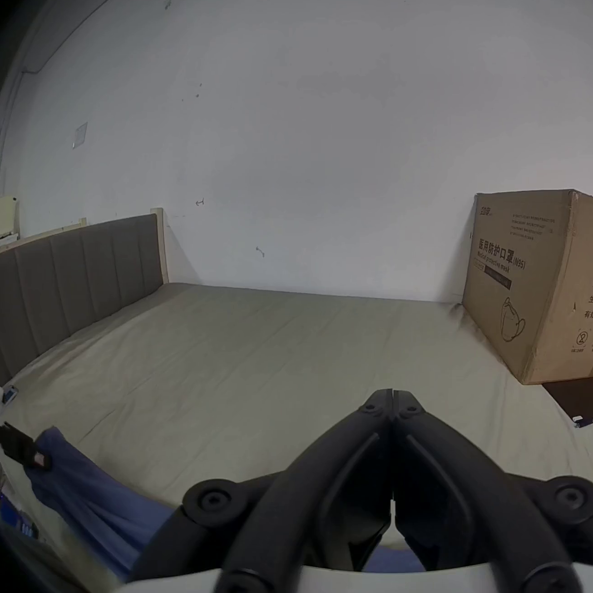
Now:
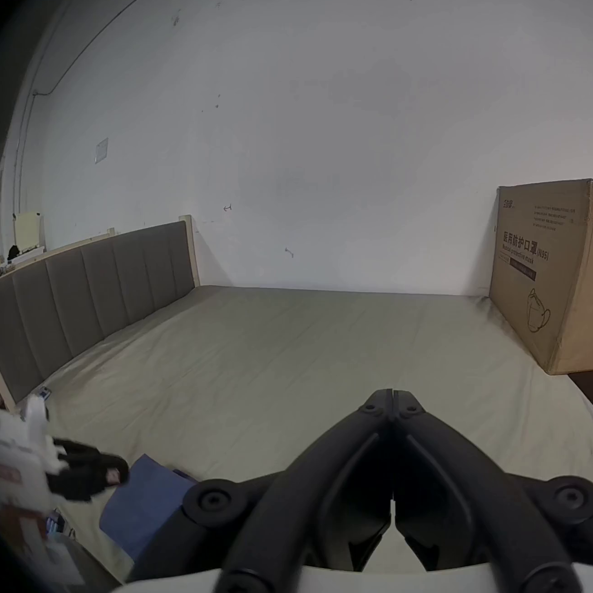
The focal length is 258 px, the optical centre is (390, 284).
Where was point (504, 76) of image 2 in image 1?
[489, 83]
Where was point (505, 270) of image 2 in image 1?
[480, 278]
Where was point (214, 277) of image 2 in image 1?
[183, 274]
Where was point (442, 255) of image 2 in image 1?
[416, 261]
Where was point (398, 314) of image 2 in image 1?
[369, 320]
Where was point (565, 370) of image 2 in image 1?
[539, 380]
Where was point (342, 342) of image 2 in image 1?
[311, 347]
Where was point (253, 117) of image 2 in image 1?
[232, 110]
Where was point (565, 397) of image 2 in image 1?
[540, 406]
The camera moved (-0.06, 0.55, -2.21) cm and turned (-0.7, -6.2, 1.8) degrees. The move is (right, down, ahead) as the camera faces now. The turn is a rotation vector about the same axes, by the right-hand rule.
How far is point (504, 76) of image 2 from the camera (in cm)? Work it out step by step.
Match in image 1: (489, 83)
Lens distortion: too large to triangulate
Depth by eye ≈ 82.8 cm
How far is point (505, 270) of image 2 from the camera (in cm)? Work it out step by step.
Match in image 1: (480, 278)
Lens distortion: too large to triangulate
Depth by eye ≈ 95.7 cm
